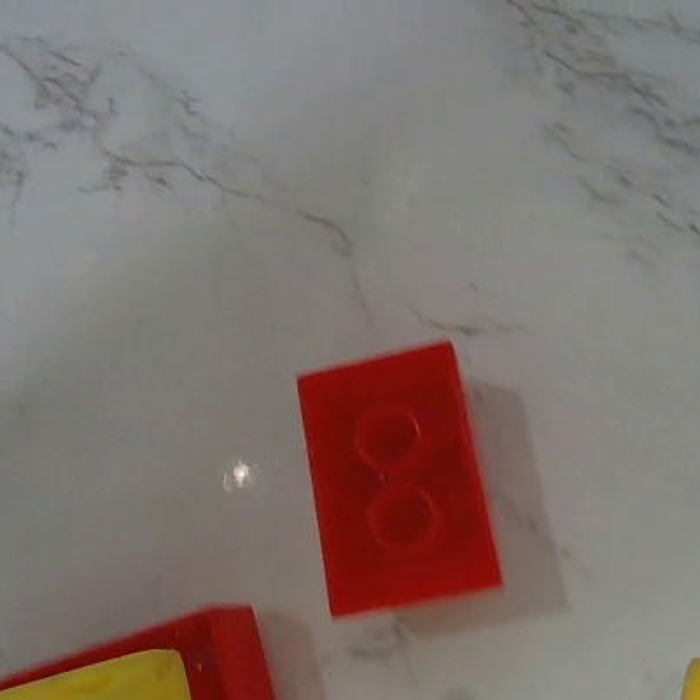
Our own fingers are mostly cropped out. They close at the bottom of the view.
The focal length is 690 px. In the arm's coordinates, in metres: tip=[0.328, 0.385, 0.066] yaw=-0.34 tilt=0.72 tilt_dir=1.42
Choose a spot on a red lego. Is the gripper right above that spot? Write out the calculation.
Red lego: at (406, 538)
Going straight down, the gripper lands at: (477, 668)
Gap right in the picture ≈ -0.010 m
Gap up in the picture ≈ 0.024 m
Picture right, in the arm's axes = (cos(yaw), sin(yaw)) = (cos(-0.34), sin(-0.34)) = (0.943, -0.333)
Picture up, in the arm's axes = (-sin(yaw), cos(yaw)) = (0.333, 0.943)
Move = gap right * picture right + gap up * picture up = -0.010 * (0.943, -0.333) + 0.024 * (0.333, 0.943) = (-0.001, 0.026) m
Goal = tip + move = (0.328, 0.385) + (-0.001, 0.026) = (0.327, 0.411) m
Distance to move = sqrt((-0.001)^2 + 0.026^2) = 0.026 m
Lined up (within 0.02 m)? 0.026 >= 0.02, so no
